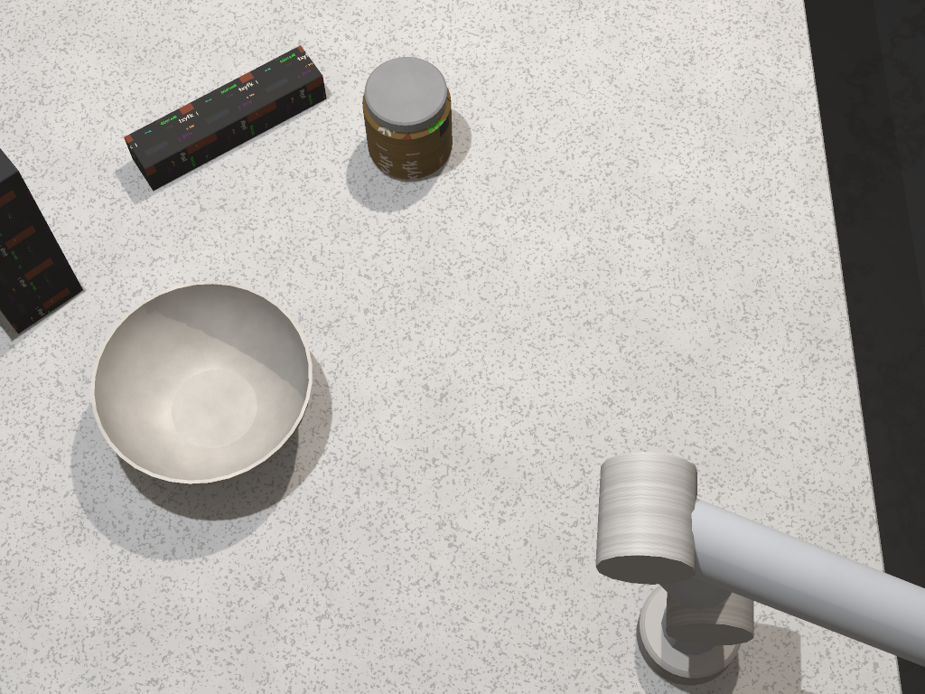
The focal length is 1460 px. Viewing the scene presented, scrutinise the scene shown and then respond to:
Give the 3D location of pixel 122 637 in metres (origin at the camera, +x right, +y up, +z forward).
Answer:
(-0.282, -0.241, 1.208)

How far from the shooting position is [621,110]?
1.423 m

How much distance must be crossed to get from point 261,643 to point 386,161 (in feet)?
1.511

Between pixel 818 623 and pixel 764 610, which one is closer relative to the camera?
pixel 818 623

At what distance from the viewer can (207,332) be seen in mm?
1304

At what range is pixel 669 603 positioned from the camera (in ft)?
3.487

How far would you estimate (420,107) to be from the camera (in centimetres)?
131.5

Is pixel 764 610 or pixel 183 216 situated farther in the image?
pixel 183 216

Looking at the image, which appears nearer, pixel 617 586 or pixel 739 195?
pixel 617 586

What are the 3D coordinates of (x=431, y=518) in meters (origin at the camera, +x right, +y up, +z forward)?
(-0.027, -0.147, 1.249)

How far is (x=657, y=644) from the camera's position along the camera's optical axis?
1.165m

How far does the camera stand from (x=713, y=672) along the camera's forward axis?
1.157 m

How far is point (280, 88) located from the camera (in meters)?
1.392

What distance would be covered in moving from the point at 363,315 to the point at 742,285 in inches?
13.75

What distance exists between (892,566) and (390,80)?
3.398 feet

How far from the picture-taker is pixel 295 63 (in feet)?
4.604

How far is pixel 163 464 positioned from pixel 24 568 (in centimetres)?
14.5
